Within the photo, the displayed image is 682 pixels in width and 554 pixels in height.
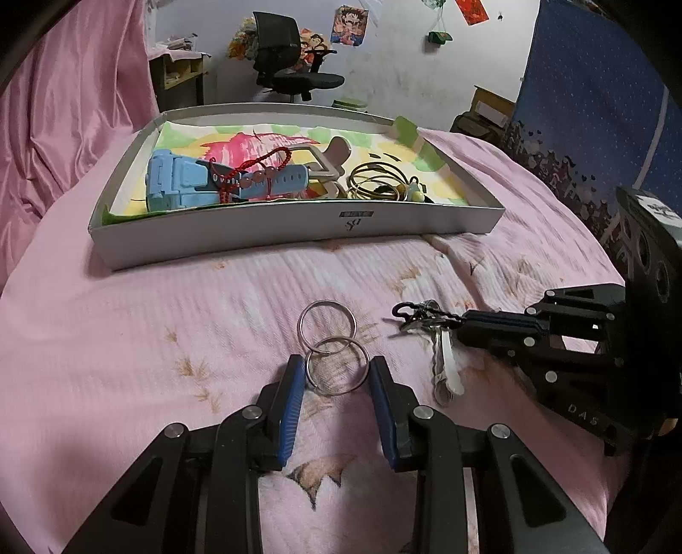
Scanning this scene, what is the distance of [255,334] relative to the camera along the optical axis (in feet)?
0.362

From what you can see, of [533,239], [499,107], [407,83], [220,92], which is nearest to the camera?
[533,239]

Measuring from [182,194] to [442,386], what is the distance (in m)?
0.171

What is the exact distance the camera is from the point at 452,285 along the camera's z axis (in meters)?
0.169

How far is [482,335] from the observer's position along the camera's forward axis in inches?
5.25

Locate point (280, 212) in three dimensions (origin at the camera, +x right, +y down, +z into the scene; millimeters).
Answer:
(-31, -46, 137)

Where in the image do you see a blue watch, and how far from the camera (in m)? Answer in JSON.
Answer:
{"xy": [187, 185], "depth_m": 0.118}

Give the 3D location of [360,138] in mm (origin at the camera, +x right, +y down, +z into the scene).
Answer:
(34, -227, 325)

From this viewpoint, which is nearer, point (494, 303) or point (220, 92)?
point (494, 303)

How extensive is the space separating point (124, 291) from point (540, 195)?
637 mm

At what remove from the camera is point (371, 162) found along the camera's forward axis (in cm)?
26.2

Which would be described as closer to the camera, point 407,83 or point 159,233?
point 159,233

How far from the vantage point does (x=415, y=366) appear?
12.2 centimetres

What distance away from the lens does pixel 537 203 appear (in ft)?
1.112

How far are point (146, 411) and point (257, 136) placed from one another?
0.296m

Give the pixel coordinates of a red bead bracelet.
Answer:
(255, 170)

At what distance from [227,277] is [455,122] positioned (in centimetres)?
168.6

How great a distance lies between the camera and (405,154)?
317mm

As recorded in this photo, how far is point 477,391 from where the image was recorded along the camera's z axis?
0.396 ft

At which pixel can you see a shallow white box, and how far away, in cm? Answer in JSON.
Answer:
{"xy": [298, 227], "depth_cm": 15.2}
